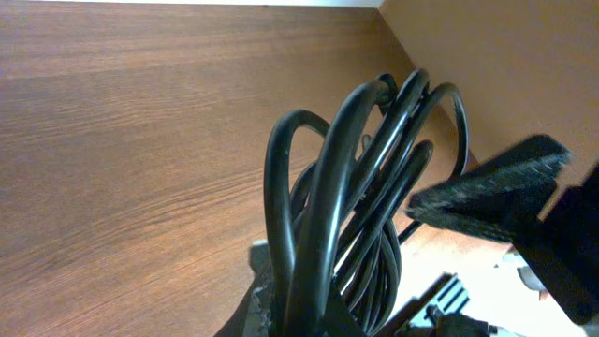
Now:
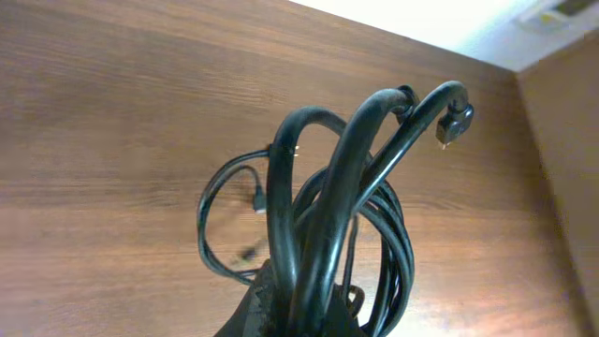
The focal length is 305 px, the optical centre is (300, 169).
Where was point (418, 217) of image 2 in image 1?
hidden
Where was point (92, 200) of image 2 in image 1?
out of view
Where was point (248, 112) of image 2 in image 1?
[129, 133]
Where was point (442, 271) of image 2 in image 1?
hidden
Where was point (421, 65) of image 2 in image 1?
[289, 27]
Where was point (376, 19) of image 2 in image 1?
out of view
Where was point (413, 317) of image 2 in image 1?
hidden
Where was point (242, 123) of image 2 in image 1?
[127, 146]
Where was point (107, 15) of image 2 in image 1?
out of view
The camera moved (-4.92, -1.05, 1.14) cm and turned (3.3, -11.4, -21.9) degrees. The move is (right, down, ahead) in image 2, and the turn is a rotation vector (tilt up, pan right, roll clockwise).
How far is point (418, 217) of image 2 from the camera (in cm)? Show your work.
In image 1: hidden, so can't triangulate
Depth ≈ 58.7 cm
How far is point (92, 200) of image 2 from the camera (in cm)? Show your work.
In image 1: out of view, so can't triangulate
Depth ≈ 37.6 cm
